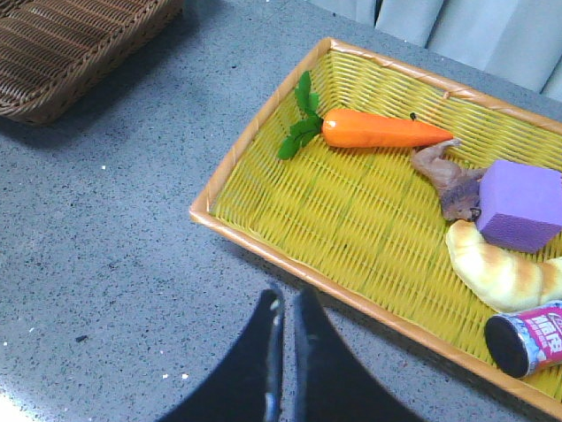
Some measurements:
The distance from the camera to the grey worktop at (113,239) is 16.1 in.
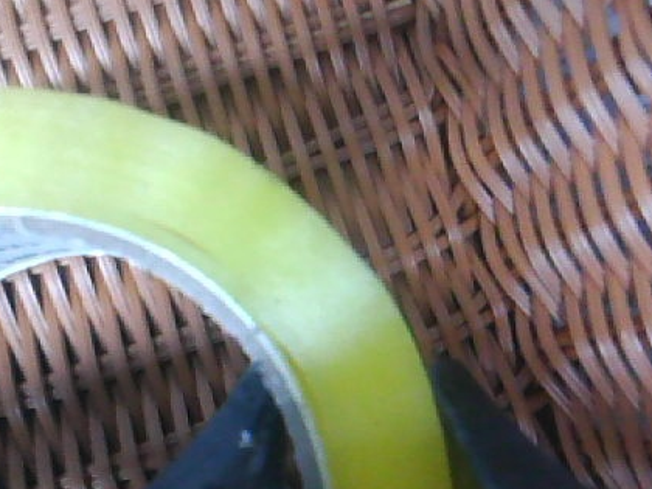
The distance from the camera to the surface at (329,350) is 3.8 in.
